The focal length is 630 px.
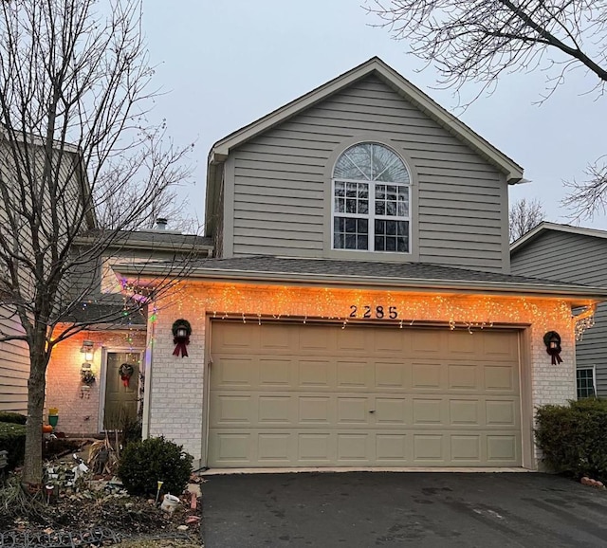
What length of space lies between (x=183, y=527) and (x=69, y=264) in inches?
111

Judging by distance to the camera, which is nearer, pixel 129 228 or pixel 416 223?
pixel 129 228

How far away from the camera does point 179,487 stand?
706 centimetres

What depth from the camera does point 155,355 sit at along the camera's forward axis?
870 cm

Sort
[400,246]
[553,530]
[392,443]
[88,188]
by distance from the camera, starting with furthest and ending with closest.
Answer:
[400,246] → [392,443] → [88,188] → [553,530]

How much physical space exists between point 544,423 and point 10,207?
25.1 feet

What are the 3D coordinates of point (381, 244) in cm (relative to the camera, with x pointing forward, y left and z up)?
(1106, -136, 52)

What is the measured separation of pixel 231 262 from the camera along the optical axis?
951cm

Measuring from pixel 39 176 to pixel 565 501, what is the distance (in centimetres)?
715

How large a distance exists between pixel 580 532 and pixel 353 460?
359cm

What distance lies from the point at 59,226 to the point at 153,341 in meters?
2.67

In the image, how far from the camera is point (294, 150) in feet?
36.4

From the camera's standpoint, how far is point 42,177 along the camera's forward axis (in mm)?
6480

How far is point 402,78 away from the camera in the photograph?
11.5 meters

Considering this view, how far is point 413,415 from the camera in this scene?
9.55m

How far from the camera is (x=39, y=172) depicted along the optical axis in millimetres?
7211

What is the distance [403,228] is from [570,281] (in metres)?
6.68

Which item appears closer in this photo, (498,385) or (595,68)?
(595,68)

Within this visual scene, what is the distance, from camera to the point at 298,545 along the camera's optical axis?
18.8 ft

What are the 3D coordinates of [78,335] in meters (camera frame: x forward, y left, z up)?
(14.10, 5.01, -1.36)

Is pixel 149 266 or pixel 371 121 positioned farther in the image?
pixel 371 121

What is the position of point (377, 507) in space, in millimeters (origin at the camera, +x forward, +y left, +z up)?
(7027, -814, -2589)

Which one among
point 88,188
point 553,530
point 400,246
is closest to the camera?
point 553,530
